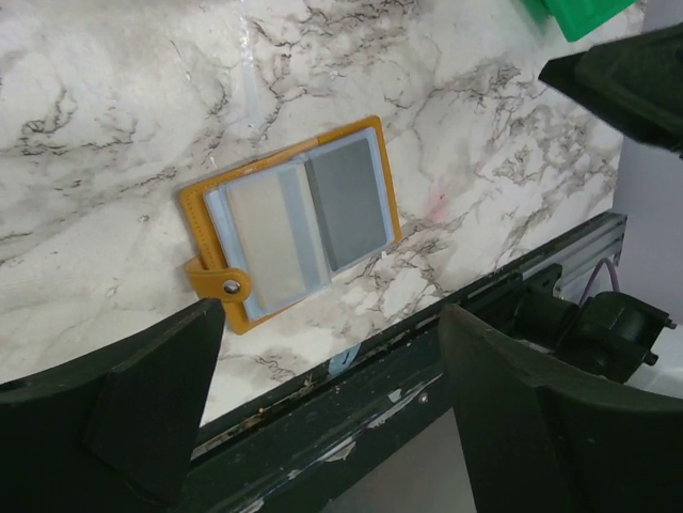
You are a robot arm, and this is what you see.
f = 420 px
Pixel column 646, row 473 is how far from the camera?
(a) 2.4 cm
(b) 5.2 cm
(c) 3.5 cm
(b) 5.2 cm
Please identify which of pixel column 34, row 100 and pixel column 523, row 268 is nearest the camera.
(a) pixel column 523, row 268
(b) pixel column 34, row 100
(b) pixel column 34, row 100
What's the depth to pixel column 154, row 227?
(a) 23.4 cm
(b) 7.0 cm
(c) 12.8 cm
(a) 23.4 cm
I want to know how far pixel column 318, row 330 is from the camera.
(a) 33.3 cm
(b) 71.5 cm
(a) 33.3 cm
